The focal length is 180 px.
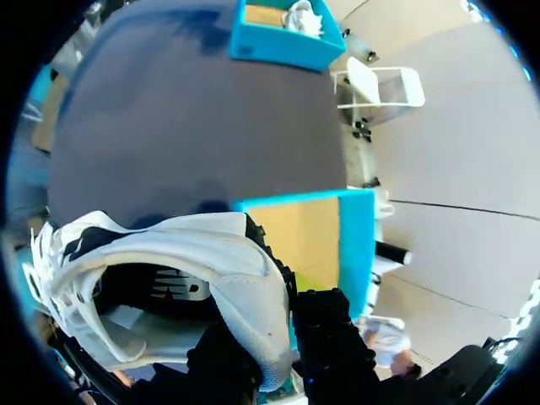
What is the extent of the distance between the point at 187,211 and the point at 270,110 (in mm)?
319

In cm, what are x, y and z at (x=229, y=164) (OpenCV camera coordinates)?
(-12.0, -9.9, 38.3)

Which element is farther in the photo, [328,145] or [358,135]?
[358,135]

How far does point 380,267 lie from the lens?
1.364m

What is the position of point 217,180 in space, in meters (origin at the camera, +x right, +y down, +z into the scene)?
(-0.145, -0.061, 0.376)

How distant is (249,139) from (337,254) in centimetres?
41.3

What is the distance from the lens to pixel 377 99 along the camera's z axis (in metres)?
1.037

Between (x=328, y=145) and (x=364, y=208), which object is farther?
(x=328, y=145)

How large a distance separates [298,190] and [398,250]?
4.119 ft

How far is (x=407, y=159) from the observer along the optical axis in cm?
115.5

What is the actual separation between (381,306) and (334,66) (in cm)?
275.5

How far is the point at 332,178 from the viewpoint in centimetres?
49.4

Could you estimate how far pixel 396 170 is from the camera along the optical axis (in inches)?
51.26

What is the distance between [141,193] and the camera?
30.9cm

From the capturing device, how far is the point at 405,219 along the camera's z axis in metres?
1.315

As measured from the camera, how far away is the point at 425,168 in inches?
39.89

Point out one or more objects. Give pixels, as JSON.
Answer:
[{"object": "hanging shoe", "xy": [169, 261]}]

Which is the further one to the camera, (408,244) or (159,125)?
(408,244)
